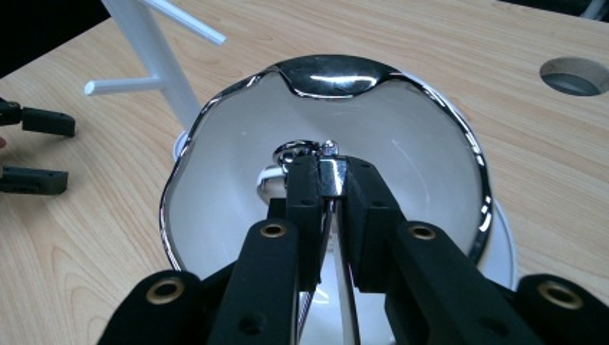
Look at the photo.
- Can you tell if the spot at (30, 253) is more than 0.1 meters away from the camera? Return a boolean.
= True
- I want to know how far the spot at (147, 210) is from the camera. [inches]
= 9.6
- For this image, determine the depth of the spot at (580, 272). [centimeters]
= 17.1
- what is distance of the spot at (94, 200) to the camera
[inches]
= 10.2
